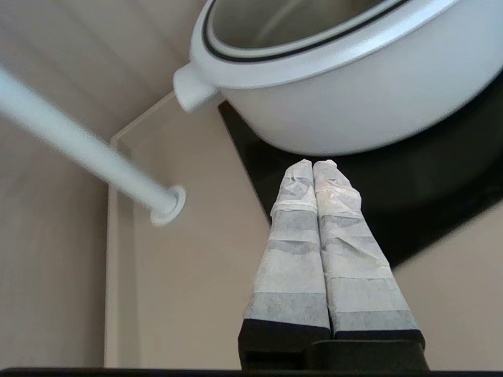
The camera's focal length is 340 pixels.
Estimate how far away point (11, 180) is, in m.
0.377
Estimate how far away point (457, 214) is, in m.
0.258
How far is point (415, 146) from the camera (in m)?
0.305
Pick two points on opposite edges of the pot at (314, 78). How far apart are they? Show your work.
Physical size ≈ 31.2 cm
Edge pixels: (174, 78), (493, 78)
Size in the image = 493 − 174 = 319 px
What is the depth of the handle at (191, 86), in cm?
38.9
